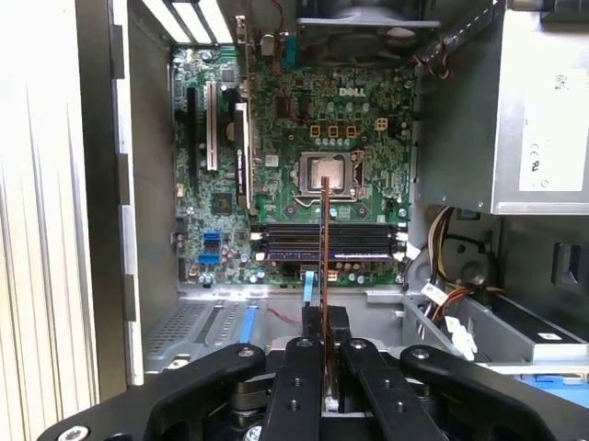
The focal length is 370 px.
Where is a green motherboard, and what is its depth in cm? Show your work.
Position in the image: (336, 123)
Opposite edges: (176, 165), (409, 165)
Apparent size = 409 − 176 = 233 px
Actual size ≈ 24.4 cm
Distance from the camera = focal length × actual size ÷ apparent size = 370 × 24.4 ÷ 233 = 38.7 cm
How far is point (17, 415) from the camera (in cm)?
41.5
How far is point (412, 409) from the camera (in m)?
0.080
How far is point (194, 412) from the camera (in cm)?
9.5
